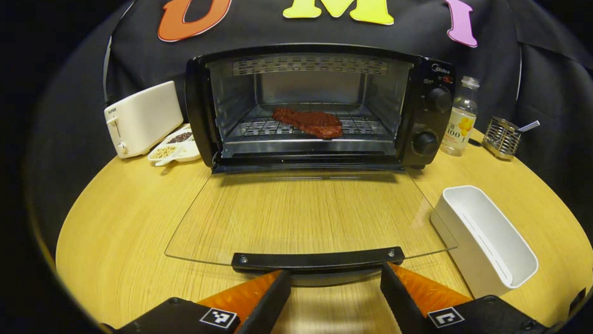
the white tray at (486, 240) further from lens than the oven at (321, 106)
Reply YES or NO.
NO

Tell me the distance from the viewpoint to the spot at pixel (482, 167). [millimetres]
272 millimetres

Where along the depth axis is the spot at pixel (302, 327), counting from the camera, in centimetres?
10.7 centimetres

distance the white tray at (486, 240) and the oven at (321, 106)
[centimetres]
39.7 centimetres

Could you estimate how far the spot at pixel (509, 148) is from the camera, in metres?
0.267 metres

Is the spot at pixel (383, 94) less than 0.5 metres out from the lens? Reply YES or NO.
YES

